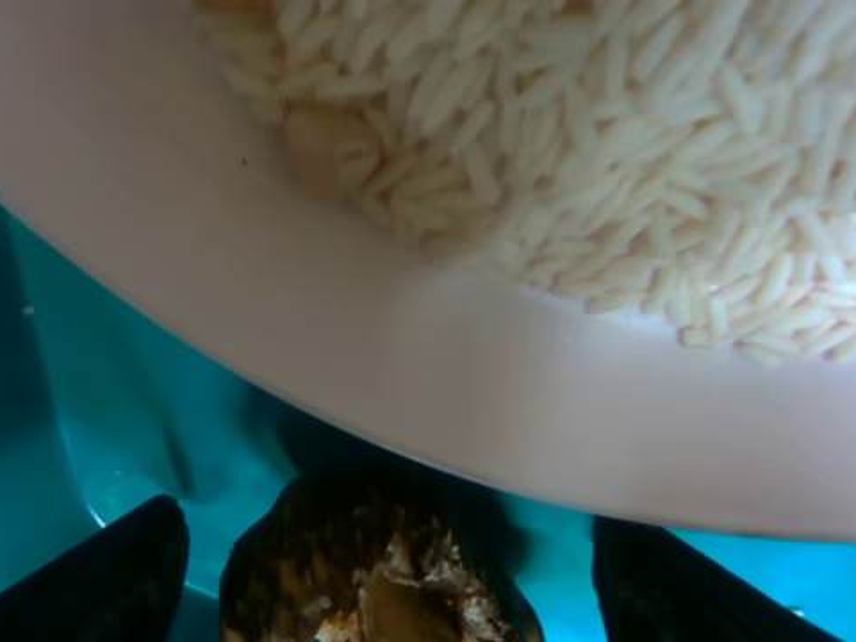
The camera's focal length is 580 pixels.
From the hand camera's perspective, the teal tray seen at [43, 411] is offset from the gripper centerline by 0.8 inches up.
In this image, the depth of the teal tray is roughly 3.6 inches.
The lateral correction needed for the teal tray is to the left.
